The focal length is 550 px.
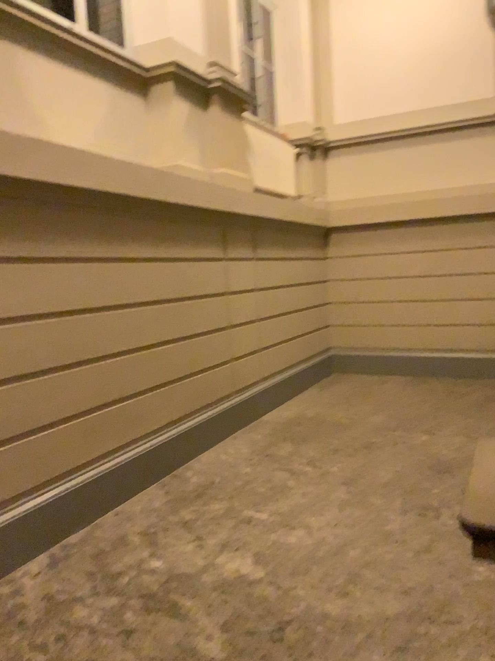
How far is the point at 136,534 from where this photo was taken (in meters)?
3.05

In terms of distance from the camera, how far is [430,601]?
2295 mm

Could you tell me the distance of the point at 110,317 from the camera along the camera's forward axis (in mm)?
3533

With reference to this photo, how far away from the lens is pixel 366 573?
2535 mm

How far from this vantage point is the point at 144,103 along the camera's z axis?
172 inches

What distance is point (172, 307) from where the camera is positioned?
4195mm

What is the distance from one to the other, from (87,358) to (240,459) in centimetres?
150

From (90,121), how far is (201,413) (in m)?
2.39

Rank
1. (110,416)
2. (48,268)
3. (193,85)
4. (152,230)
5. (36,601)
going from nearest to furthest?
(36,601), (48,268), (110,416), (152,230), (193,85)

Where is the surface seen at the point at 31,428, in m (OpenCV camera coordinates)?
(-1.15, 0.56, 2.93)

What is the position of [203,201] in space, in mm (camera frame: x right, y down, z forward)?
(-343, -978, 4402)

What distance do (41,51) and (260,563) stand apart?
3.31 metres

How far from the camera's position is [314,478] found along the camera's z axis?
12.3 ft

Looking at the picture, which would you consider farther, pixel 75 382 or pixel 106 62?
pixel 106 62

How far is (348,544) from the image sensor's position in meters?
2.81

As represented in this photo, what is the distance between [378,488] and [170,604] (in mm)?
1627

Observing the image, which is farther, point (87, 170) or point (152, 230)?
point (152, 230)

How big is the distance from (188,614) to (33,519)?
106 centimetres

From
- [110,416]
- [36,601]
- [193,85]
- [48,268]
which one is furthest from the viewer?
[193,85]

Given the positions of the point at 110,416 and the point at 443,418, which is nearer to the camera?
the point at 110,416

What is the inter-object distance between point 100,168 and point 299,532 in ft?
7.93

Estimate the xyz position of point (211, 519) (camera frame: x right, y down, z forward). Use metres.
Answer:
(-0.20, 1.14, 3.21)

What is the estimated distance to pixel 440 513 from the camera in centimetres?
308
